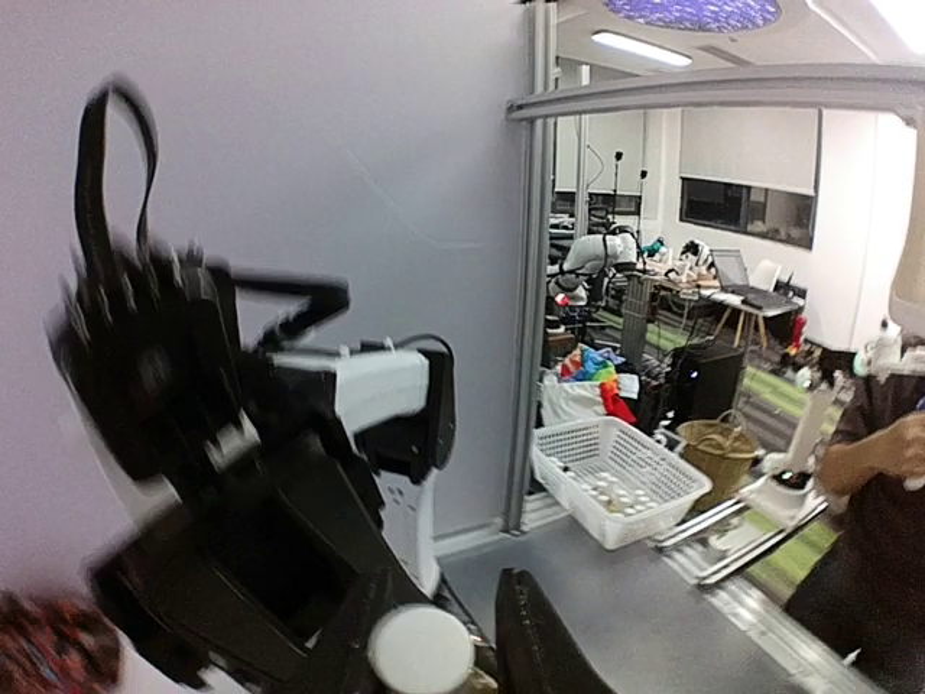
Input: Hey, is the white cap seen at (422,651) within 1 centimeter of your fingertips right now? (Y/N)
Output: N
